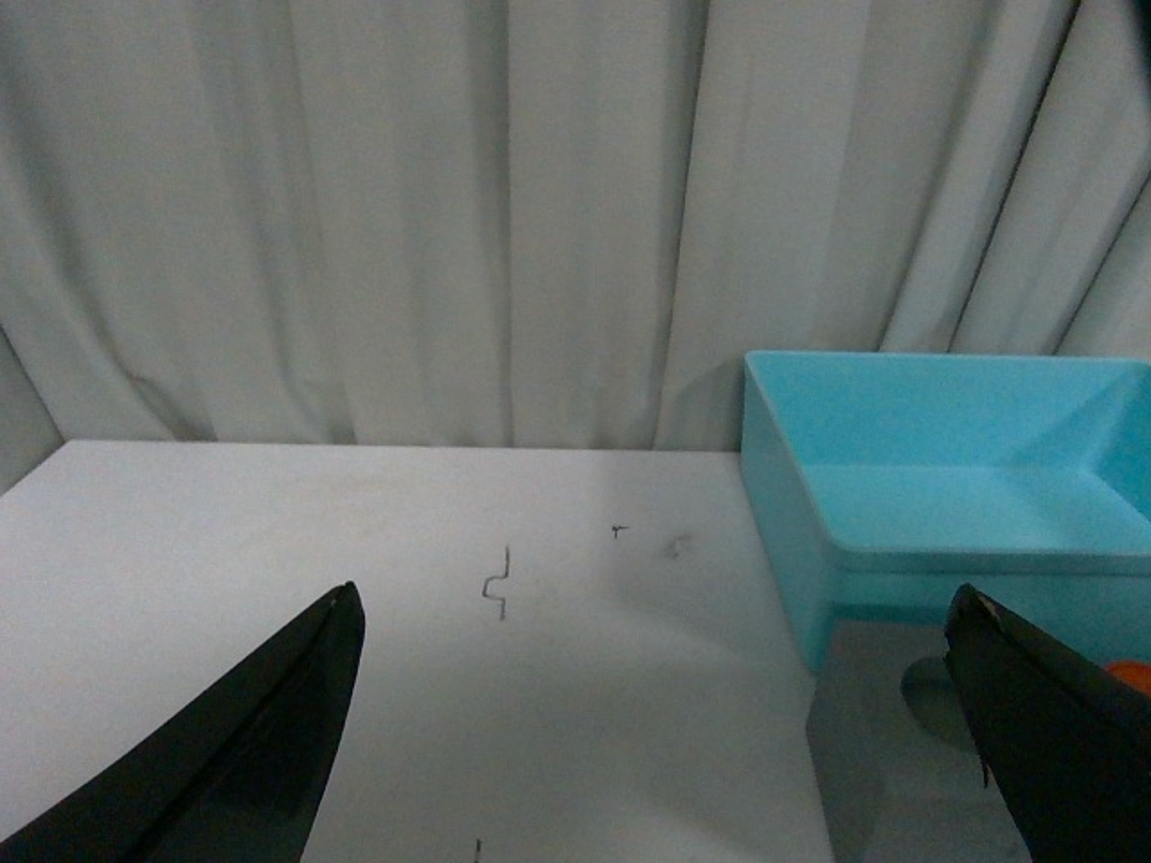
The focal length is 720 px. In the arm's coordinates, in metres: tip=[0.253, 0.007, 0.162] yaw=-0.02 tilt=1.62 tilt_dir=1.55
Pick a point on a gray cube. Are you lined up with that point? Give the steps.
Gray cube: pixel (905, 795)
Spot straight below the gripper: below the picture
Error right in the picture ≈ 0.128 m
Error up in the picture ≈ 0.104 m
Picture right, in the arm's axes = (cos(yaw), sin(yaw)) = (cos(-0.02), sin(-0.02)) = (1.000, -0.020)
Picture up, in the arm's axes = (-sin(yaw), cos(yaw)) = (0.020, 1.000)
Move = error right × picture right + error up × picture up = 0.128 × (1.000, -0.020) + 0.104 × (0.020, 1.000) = (0.130, 0.101) m
New position = tip + move = (0.253, 0.007) + (0.130, 0.101) = (0.383, 0.108) m
Length of the move = √(0.130² + 0.101²) = 0.165 m
Lined up (within 0.02 m)? 0.165 ≥ 0.02, so no
